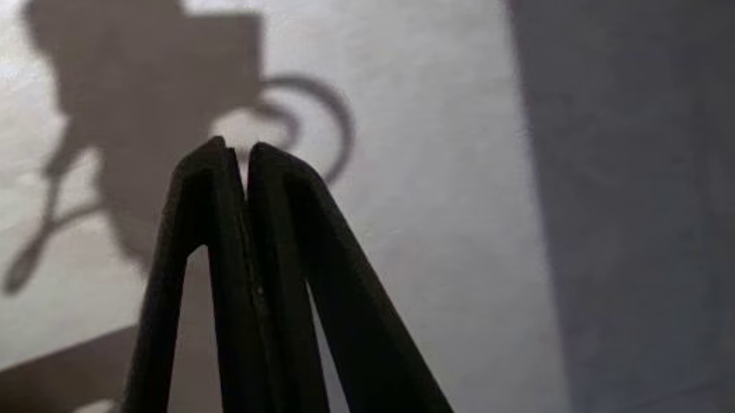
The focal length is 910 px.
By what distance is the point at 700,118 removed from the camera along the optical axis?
720 mm

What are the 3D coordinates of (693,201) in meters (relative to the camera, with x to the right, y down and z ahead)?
(0.238, -0.004, 0.745)

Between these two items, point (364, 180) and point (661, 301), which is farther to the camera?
point (661, 301)

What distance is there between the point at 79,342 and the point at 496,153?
331 millimetres

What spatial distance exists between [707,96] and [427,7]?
22.5 centimetres

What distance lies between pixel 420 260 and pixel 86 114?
0.27 m

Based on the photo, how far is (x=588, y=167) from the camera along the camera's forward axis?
2.323 feet

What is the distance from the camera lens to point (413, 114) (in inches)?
25.75

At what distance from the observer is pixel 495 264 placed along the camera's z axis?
71.6 centimetres

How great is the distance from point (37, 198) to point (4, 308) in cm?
8.6

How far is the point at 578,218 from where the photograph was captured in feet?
2.37

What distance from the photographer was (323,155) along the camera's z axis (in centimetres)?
64.2

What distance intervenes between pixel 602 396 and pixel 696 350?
83 millimetres

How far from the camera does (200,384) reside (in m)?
0.67

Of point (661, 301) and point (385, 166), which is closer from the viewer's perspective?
point (385, 166)

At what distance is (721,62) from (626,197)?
0.375 feet

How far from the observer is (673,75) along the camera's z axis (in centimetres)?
70.2

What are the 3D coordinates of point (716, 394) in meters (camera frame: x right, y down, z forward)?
(0.279, 0.155, 0.819)

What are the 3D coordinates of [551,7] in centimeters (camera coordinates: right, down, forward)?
(12.1, -13.7, 65.8)

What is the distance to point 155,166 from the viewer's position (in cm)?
60.6
